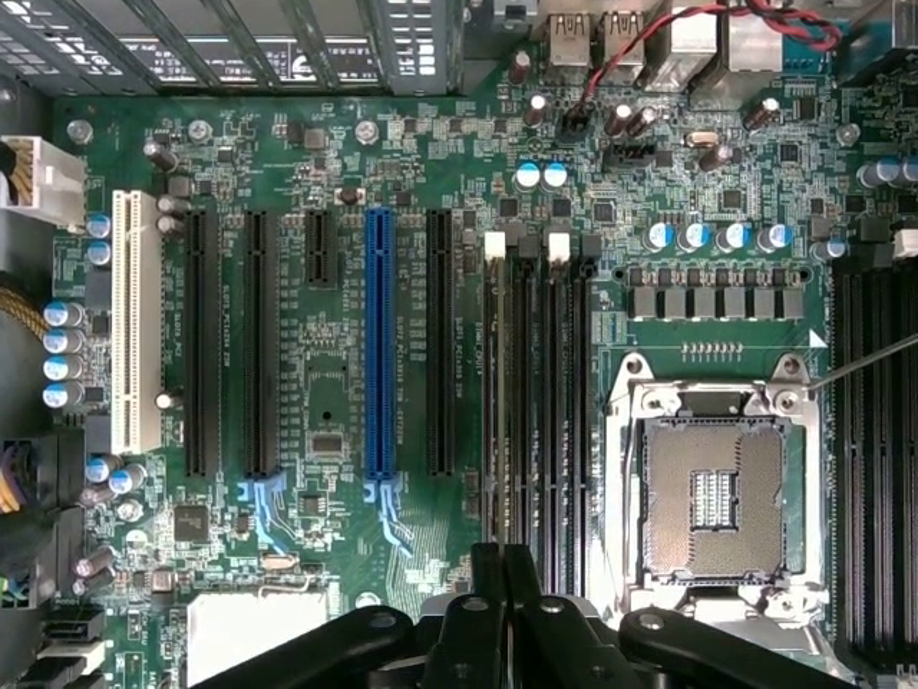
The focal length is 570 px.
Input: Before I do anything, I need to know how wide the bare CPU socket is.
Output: 0.048 meters
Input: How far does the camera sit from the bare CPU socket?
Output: 0.198 meters
